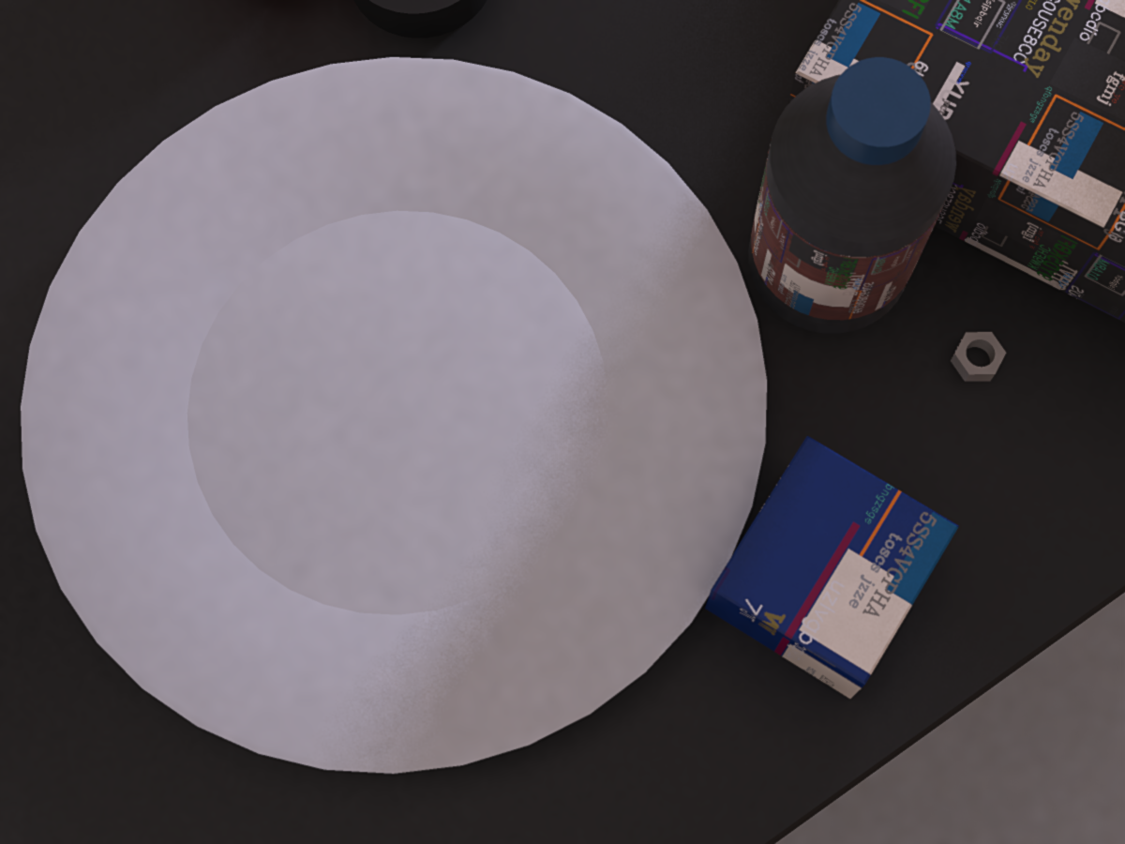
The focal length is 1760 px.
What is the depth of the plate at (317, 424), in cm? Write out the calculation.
Real span ≈ 26.4 cm
Endpoints: (22, 460), (764, 370)
Span in the image = √((764 - 22)² + (460 - 370)²) = 747 px
Depth = focal length × real span / span in the image = 1760 × 26.4 / 747 = 62.2 cm
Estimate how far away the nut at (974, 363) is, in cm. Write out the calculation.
Real span ≈ 2.1 cm
Endpoints: (965, 381), (991, 332)
Span in the image = √((991 - 965)² + (381 - 332)²) = 55 px
Depth = focal length × real span / span in the image = 1760 × 2.1 / 55 = 67.2 cm
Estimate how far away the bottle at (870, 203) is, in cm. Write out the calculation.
Real span ≈ 5.8 cm
Endpoints: (767, 157), (931, 230)
Span in the image = √((931 - 767)² + (230 - 157)²) = 180 px
Depth = focal length × real span / span in the image = 1760 × 5.8 / 180 = 56.7 cm
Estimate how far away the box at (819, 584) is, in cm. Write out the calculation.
Real span ≈ 6.9 cm
Endpoints: (778, 653), (881, 480)
Span in the image = √((881 - 778)² + (653 - 480)²) = 201 px
Depth = focal length × real span / span in the image = 1760 × 6.9 / 201 = 60.4 cm
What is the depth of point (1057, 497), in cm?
62.8
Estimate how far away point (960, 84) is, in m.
0.607
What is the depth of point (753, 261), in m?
0.642
